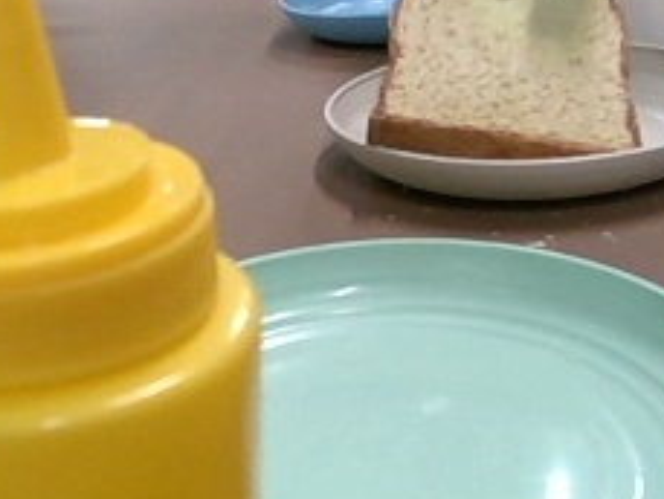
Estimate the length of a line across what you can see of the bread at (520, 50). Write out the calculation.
Real span ≈ 10.4 cm
Edge pixels: (392, 50), (624, 50)
Span in the image = 624 - 392 = 232 px
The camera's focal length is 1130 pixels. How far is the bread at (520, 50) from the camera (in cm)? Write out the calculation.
Distance from the camera = focal length · real span / span in the image = 1130 · 10.4 / 232 = 50.7 cm
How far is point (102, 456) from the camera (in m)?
0.098
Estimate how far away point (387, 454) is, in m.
0.312
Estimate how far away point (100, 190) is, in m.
0.100
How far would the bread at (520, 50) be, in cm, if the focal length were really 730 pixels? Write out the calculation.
Distance from the camera = focal length · real span / span in the image = 730 · 10.4 / 232 = 32.7 cm
